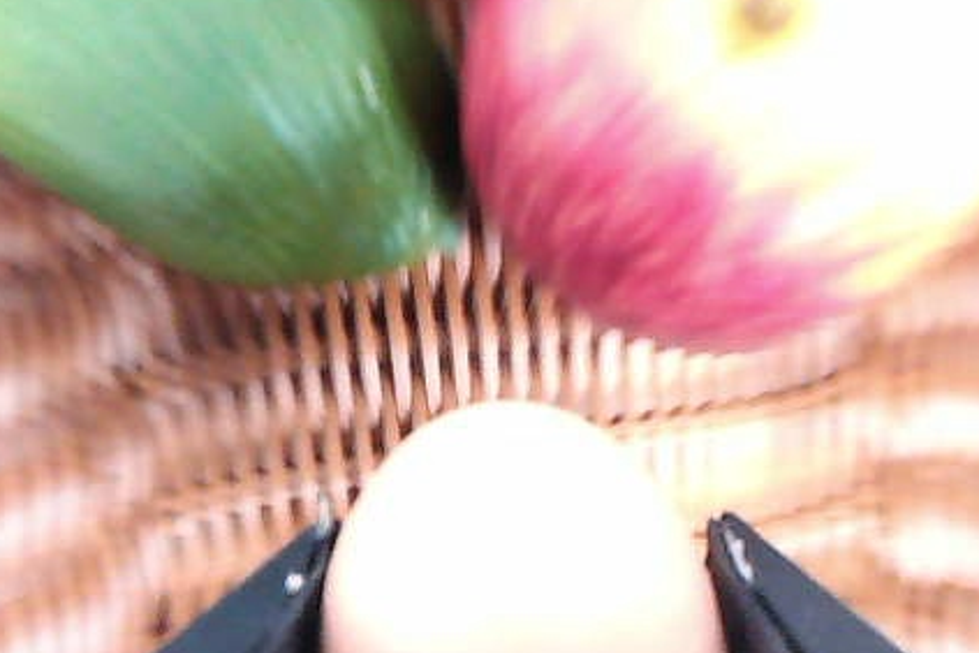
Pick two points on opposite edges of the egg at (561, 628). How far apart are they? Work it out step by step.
Actual span ~ 4.0 cm
Edge pixels: (322, 628), (720, 628)
Span in pixels = 720 - 322 = 398 px
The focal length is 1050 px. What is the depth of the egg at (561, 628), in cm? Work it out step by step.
Depth = focal length * actual span / span in pixels = 1050 * 4.0 / 398 = 10.6 cm
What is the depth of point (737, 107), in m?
0.113
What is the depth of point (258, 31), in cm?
12.8
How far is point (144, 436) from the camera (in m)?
0.180
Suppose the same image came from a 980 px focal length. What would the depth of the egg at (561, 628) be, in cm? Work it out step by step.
Depth = focal length * actual span / span in pixels = 980 * 4.0 / 398 = 9.8 cm
